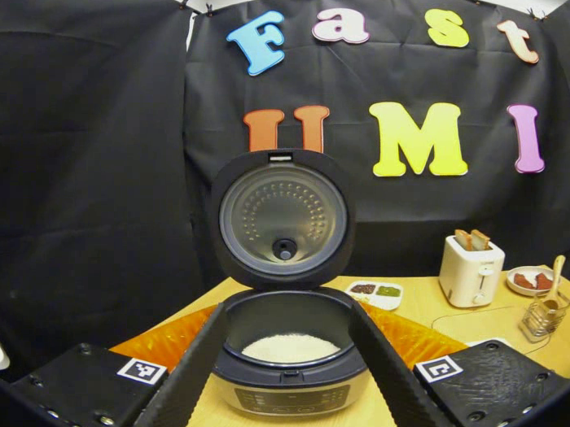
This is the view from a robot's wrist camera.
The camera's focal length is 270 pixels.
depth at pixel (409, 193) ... 800 mm
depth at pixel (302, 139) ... 872 mm
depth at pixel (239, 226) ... 382 mm
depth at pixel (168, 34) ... 775 mm
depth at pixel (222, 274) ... 1038 mm
